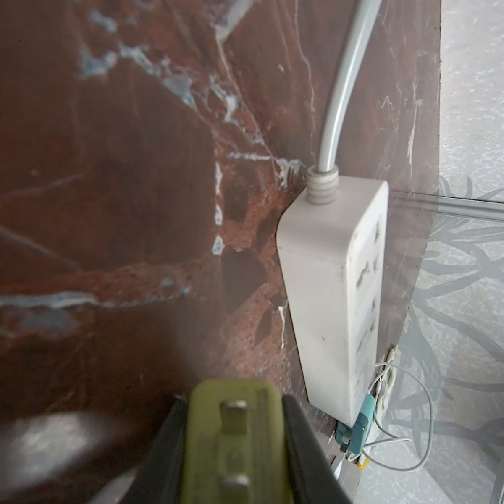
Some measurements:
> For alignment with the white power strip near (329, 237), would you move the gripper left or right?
right
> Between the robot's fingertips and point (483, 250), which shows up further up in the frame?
point (483, 250)
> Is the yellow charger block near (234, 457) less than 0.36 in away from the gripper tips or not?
no
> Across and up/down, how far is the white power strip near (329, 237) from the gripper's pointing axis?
right: 3.5 cm, up: 4.4 cm
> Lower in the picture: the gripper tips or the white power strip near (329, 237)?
the gripper tips
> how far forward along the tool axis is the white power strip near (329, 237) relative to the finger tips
3.5 cm
